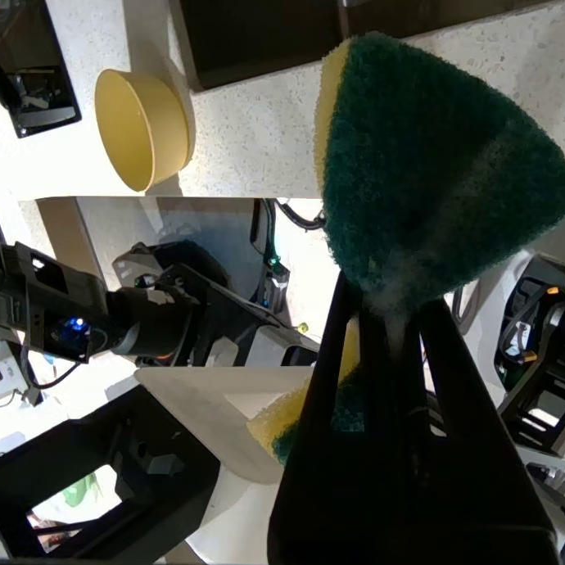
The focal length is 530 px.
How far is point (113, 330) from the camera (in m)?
0.592
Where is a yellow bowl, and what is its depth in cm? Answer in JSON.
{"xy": [126, 128], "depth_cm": 55.9}
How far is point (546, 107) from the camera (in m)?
0.273
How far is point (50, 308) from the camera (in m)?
0.518
